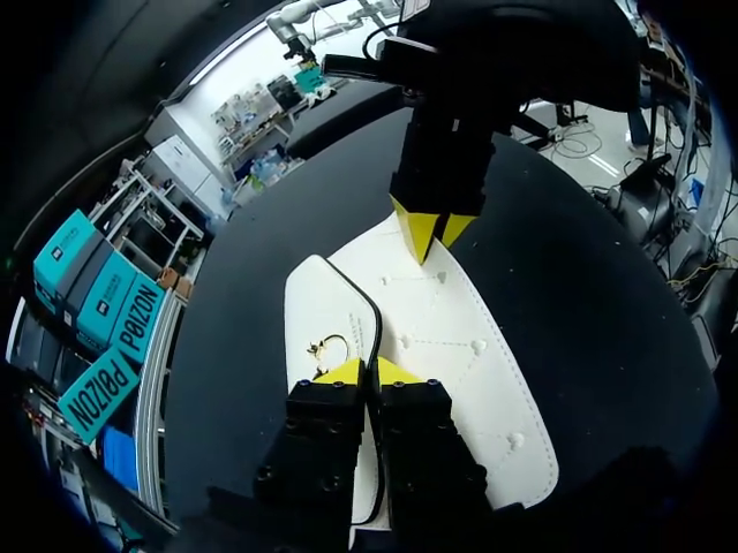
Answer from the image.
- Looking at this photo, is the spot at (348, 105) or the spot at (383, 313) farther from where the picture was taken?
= spot at (348, 105)
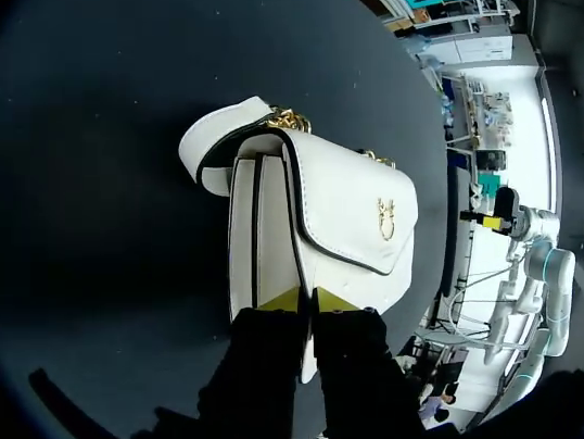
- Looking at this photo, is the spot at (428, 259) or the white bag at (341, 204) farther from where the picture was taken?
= spot at (428, 259)
